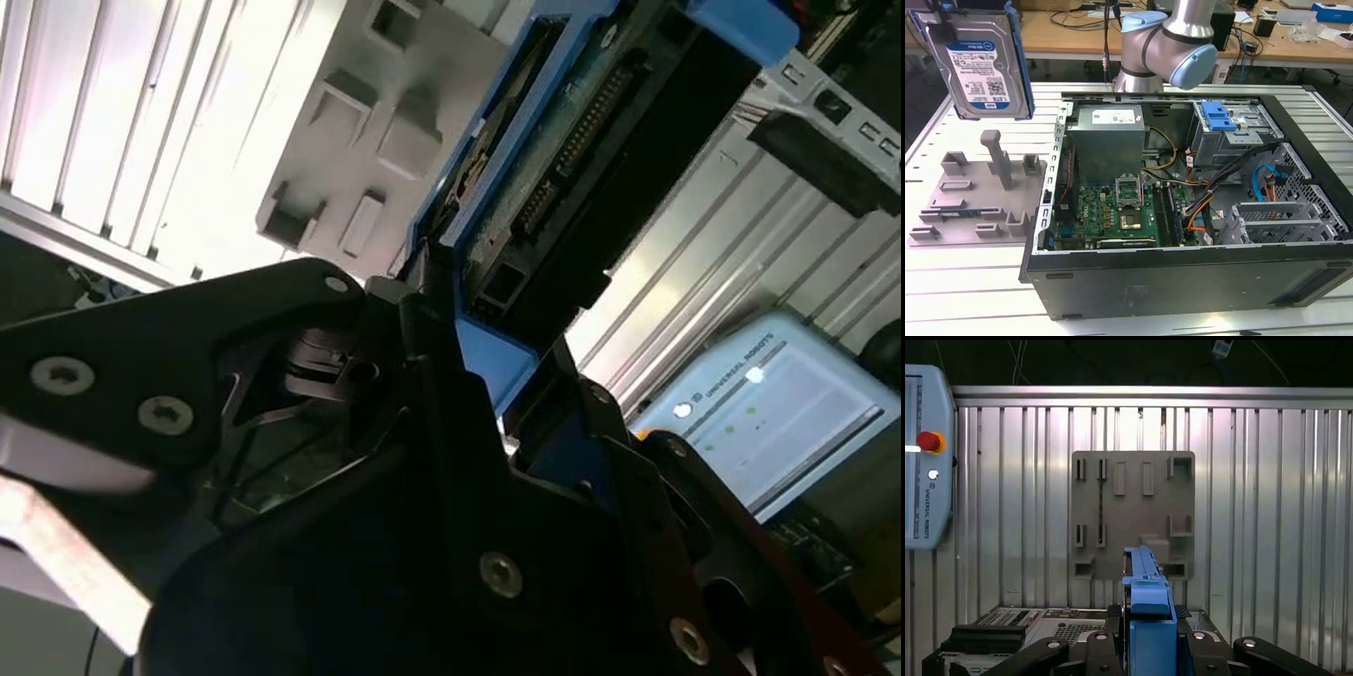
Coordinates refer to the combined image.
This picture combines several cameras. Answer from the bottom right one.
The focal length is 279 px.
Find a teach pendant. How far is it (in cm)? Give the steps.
Location: (926, 459)
Edge pixels: (930, 365), (930, 549)
Apparent span = 549 - 365 = 184 px
Physical span ≈ 29.4 cm
Distance from the camera = focal length * physical span / apparent span = 279 * 29.4 / 184 = 44.6 cm
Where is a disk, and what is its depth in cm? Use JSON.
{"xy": [1146, 584], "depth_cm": 14.1}
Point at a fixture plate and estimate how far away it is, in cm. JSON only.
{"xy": [1133, 516], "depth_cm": 46.9}
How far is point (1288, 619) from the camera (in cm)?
47.7
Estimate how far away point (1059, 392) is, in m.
0.48
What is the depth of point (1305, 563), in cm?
47.5
